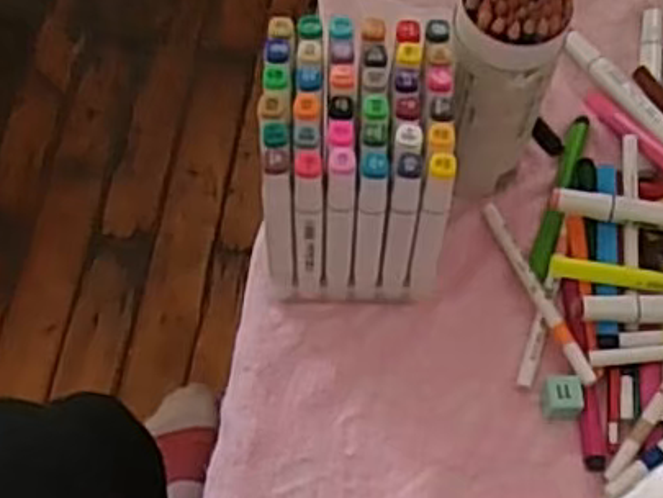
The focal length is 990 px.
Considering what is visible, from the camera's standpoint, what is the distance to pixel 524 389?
0.61 metres

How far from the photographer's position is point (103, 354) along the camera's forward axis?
1205 mm

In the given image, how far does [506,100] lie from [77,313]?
79.8 centimetres

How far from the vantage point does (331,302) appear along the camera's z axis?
25.47 inches

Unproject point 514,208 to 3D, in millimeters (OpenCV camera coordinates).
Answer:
(127, -28, 677)

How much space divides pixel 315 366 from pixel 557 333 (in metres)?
0.15

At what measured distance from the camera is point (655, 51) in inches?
28.67

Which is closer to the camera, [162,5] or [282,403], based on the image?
[282,403]

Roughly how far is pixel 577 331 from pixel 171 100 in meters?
0.88

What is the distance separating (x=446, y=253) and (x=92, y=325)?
68.9 centimetres

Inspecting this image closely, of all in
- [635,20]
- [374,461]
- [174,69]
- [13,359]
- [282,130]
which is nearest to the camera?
[282,130]

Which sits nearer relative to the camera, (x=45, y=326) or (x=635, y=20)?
(x=635, y=20)

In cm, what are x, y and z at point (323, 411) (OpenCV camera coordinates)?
(-0.5, 10.0, 60.8)

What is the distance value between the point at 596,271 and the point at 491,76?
0.15m

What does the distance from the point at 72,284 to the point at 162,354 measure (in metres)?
0.15

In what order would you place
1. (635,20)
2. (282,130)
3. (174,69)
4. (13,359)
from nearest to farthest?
(282,130) < (635,20) < (13,359) < (174,69)

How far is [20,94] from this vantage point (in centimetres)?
138.1

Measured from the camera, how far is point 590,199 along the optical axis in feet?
2.09

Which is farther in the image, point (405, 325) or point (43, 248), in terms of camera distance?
point (43, 248)

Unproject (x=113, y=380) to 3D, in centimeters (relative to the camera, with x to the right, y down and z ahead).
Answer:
(-25.9, 15.7, 118.9)

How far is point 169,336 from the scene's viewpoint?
121.7 centimetres

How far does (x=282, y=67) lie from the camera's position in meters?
0.54

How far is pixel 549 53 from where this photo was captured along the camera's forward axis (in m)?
0.55
